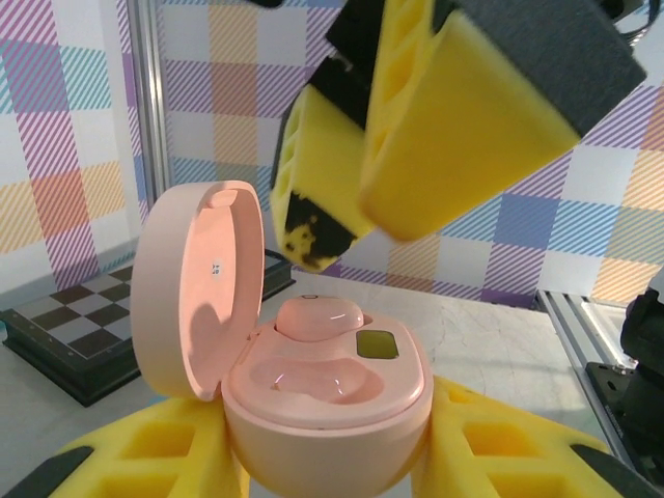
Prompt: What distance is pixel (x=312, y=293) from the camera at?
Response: 65.7 cm.

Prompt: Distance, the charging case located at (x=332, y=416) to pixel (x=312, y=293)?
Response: 59.9 cm.

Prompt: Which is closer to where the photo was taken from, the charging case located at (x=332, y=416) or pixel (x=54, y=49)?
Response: The charging case located at (x=332, y=416).

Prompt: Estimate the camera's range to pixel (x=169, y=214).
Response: 6.1 cm.

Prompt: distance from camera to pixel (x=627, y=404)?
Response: 41.3 cm.

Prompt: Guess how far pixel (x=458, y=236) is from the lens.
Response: 71.7 cm.

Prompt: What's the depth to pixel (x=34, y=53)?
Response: 54.5 cm.

